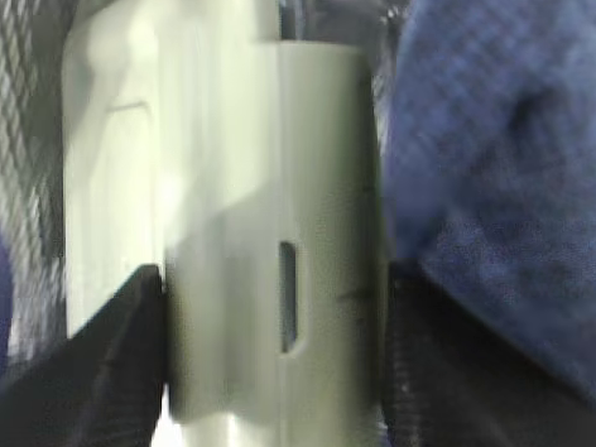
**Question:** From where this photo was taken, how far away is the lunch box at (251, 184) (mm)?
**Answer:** Roughly 98 mm.

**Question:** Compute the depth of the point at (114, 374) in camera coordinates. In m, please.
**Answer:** The point at (114, 374) sits about 0.09 m away.

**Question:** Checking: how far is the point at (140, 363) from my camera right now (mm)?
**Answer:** 102 mm.

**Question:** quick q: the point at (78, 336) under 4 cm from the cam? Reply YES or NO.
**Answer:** NO

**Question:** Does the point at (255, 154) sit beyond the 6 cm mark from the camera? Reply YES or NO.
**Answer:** YES

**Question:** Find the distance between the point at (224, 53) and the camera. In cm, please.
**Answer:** The depth is 10 cm.

